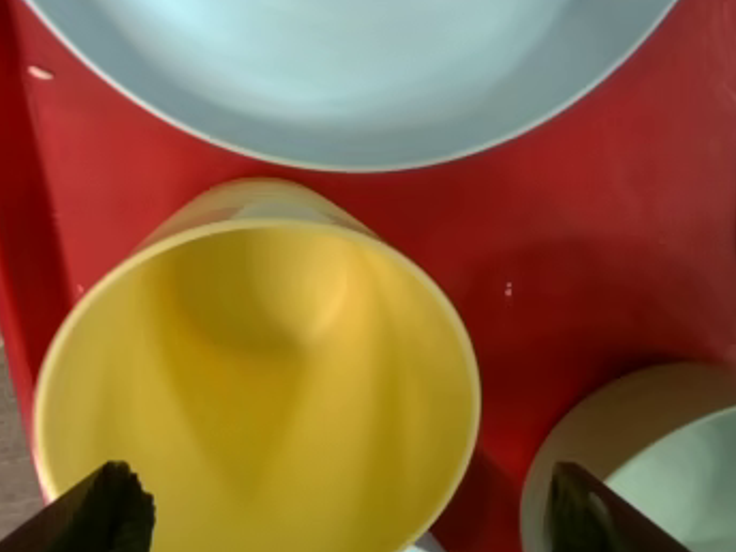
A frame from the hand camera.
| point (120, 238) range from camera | 190 mm |
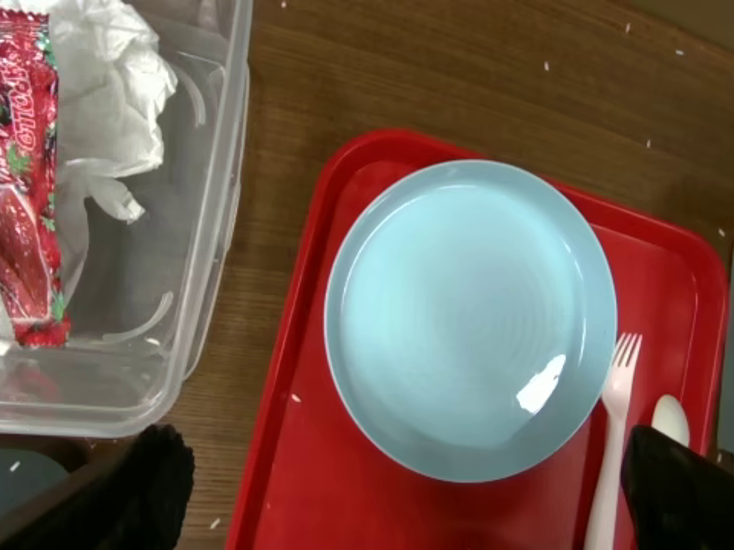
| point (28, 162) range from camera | 213 mm |
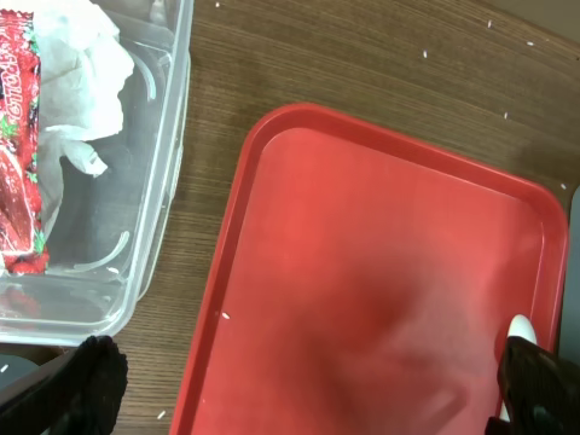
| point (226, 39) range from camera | 290 mm |
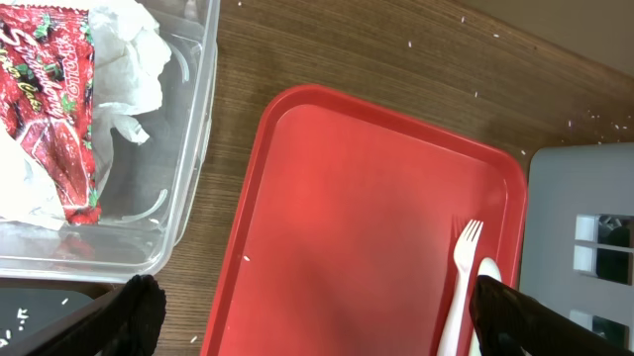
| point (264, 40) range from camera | 290 mm |
